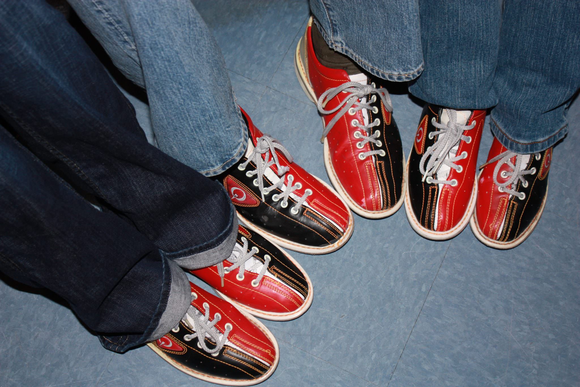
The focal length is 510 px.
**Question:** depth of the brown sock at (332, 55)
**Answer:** ~62.2 cm

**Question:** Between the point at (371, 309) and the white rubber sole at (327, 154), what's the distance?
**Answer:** ~20.6 cm

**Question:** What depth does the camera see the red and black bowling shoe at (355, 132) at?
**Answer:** ~63.4 cm

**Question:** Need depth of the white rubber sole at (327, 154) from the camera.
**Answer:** ~66.9 cm

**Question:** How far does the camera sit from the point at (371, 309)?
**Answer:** ~64.0 cm

